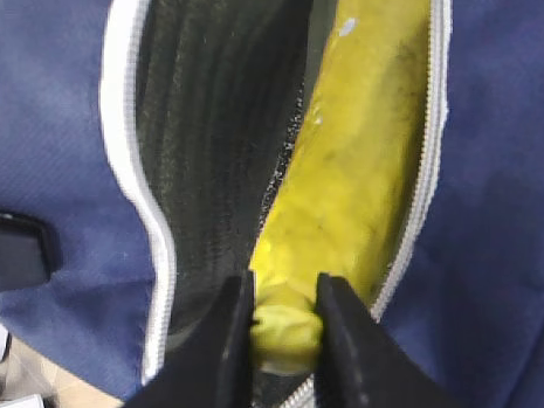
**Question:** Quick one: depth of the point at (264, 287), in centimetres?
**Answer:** Roughly 10.7 centimetres.

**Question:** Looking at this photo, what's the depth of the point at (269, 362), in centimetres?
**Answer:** Maybe 9.9 centimetres.

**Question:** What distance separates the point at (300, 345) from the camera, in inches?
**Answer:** Roughly 3.9 inches from the viewpoint.

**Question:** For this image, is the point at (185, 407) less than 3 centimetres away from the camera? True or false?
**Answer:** False.

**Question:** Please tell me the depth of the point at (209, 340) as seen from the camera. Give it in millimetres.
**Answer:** Looks like 91 millimetres.

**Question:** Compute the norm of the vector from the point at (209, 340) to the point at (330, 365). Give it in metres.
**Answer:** My estimate is 0.021 metres.

